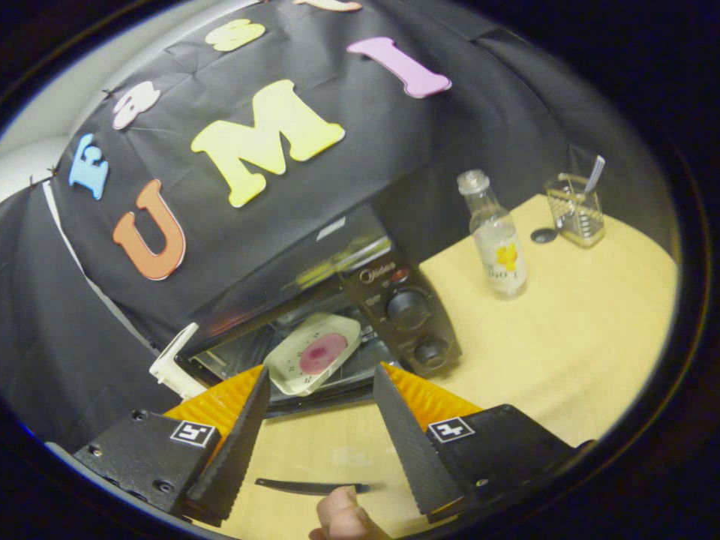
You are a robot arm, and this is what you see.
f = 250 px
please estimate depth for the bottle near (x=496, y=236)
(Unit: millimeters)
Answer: 269
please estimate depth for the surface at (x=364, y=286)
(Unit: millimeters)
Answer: 210
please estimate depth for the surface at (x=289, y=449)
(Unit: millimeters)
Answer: 238
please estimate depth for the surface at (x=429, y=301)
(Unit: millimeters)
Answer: 217
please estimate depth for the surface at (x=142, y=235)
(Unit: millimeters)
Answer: 525
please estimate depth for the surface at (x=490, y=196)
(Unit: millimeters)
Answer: 261
